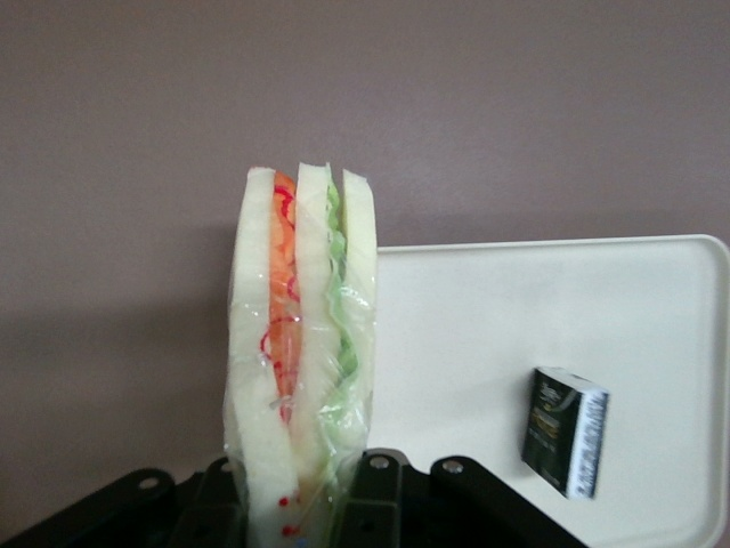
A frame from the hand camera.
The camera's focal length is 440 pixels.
Could you estimate how far the point at column 610, row 230 is from the camera?
(A) 734mm (B) 1591mm (C) 3451mm (D) 338mm
Answer: D
Quick one: depth of the upright sandwich near column 298, row 355?
(A) 331mm (B) 213mm (C) 137mm
Answer: C
How far apart, point to point, are the upright sandwich near column 298, row 355 and the point at column 584, row 418?
(A) 113mm (B) 473mm (C) 231mm
Answer: C
i need the depth for the point at column 584, row 418
(A) 287mm (B) 191mm (C) 127mm
Answer: A
How far would I have to move to get from the point at column 196, row 517 to the point at column 507, row 410 in a straight line?
(A) 287mm (B) 200mm
Answer: A
what depth is the point at column 608, row 121 at
(A) 90mm (B) 331mm (C) 633mm (D) 173mm
Answer: B
